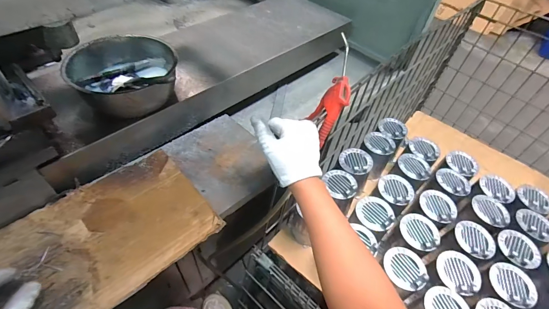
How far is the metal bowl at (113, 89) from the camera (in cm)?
56.9
